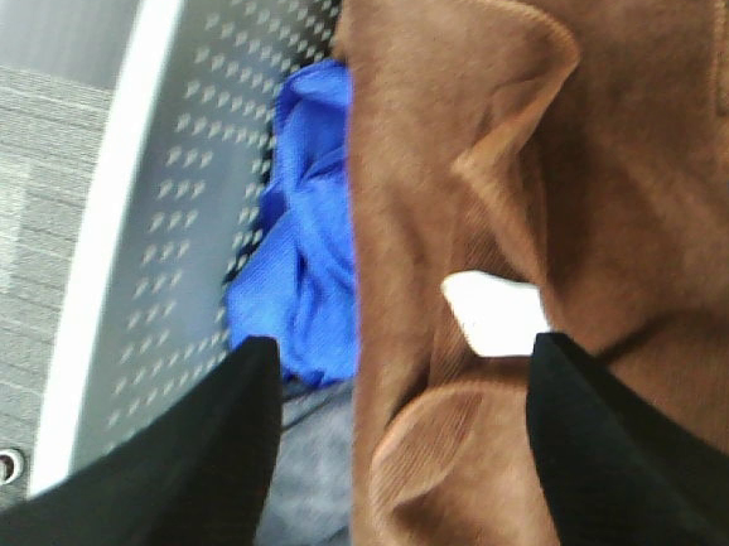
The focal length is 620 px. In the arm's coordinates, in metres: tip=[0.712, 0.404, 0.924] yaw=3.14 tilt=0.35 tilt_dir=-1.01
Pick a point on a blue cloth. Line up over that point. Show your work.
Blue cloth: pixel (303, 255)
Going straight down, the gripper lands at: (442, 302)
Offset right in the image ≈ -0.062 m
Offset up in the image ≈ 0.006 m
Image right, in the arm's axes = (cos(yaw), sin(yaw)) = (cos(3.14), sin(3.14)) = (-1.000, 0.002)
Image up, in the arm's axes = (-sin(yaw), cos(yaw)) = (-0.002, -1.000)
Move = offset right × image right + offset up × image up = -0.062 × (-1.000, 0.002) + 0.006 × (-0.002, -1.000) = (0.062, -0.006) m
Target = tip + move = (0.712, 0.404) + (0.062, -0.006) = (0.774, 0.398) m
Distance to move = √(0.062² + (-0.006)²) = 0.062 m
Already lined up (within 0.02 m)? 0.062 ≥ 0.02, so no
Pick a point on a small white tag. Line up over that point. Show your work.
Small white tag: pixel (495, 312)
Going straight down, the gripper lands at: (442, 302)
Offset right in the image ≈ 0.016 m
Offset up in the image ≈ -0.001 m
Image right, in the arm's axes = (cos(yaw), sin(yaw)) = (cos(3.14), sin(3.14)) = (-1.000, 0.002)
Image up, in the arm's axes = (-sin(yaw), cos(yaw)) = (-0.002, -1.000)
Move = offset right × image right + offset up × image up = 0.016 × (-1.000, 0.002) + (-0.001) × (-0.002, -1.000) = (-0.016, 0.001) m
Target = tip + move = (0.712, 0.404) + (-0.016, 0.001) = (0.696, 0.405) m
Distance to move = √((-0.016)² + 0.001²) = 0.016 m
Already lined up (within 0.02 m)? 0.016 < 0.02, so yes
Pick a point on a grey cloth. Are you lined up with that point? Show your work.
Grey cloth: pixel (317, 472)
Going straight down, the gripper lands at: (442, 302)
Offset right in the image ≈ -0.050 m
Offset up in the image ≈ -0.075 m
Image right, in the arm's axes = (cos(yaw), sin(yaw)) = (cos(3.14), sin(3.14)) = (-1.000, 0.002)
Image up, in the arm's axes = (-sin(yaw), cos(yaw)) = (-0.002, -1.000)
Move = offset right × image right + offset up × image up = -0.050 × (-1.000, 0.002) + (-0.075) × (-0.002, -1.000) = (0.050, 0.075) m
Target = tip + move = (0.712, 0.404) + (0.050, 0.075) = (0.762, 0.479) m
Distance to move = √(0.050² + 0.075²) = 0.090 m
Lined up (within 0.02 m)? 0.090 ≥ 0.02, so no
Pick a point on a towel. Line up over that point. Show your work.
Towel: pixel (506, 155)
Going straight down, the gripper lands at: (442, 302)
Offset right in the image ≈ 0.019 m
Offset up in the image ≈ 0.044 m
Image right, in the arm's axes = (cos(yaw), sin(yaw)) = (cos(3.14), sin(3.14)) = (-1.000, 0.002)
Image up, in the arm's axes = (-sin(yaw), cos(yaw)) = (-0.002, -1.000)
Move = offset right × image right + offset up × image up = 0.019 × (-1.000, 0.002) + 0.044 × (-0.002, -1.000) = (-0.019, -0.044) m
Target = tip + move = (0.712, 0.404) + (-0.019, -0.044) = (0.693, 0.360) m
Distance to move = √((-0.019)² + (-0.044)²) = 0.048 m
Already lined up (within 0.02 m)? 0.048 ≥ 0.02, so no
